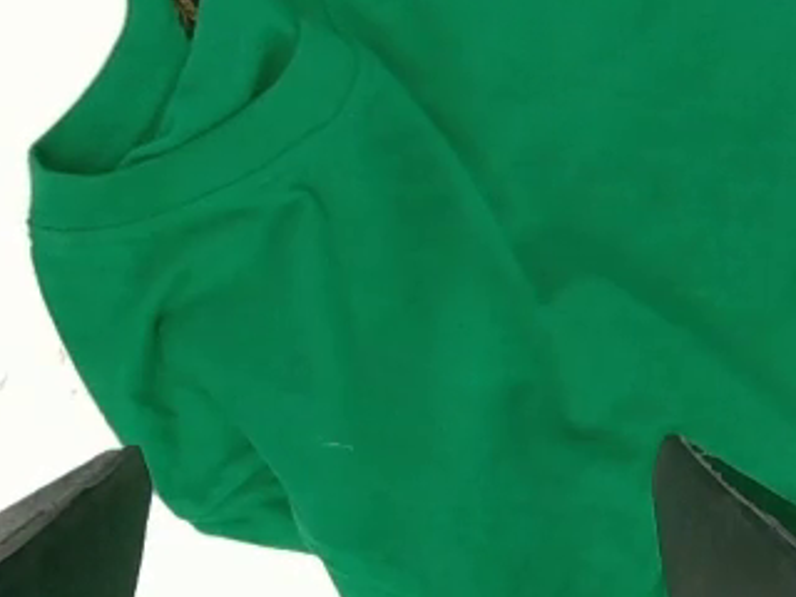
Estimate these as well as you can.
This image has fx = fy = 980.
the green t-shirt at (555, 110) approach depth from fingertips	0.16 metres
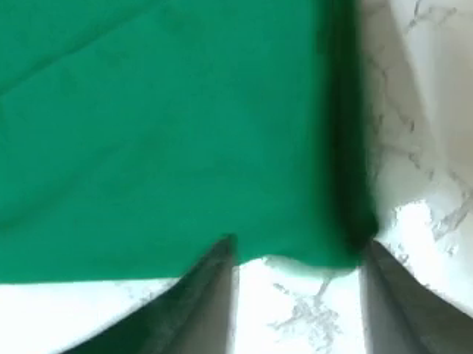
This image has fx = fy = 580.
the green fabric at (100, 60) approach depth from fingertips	0.10 metres
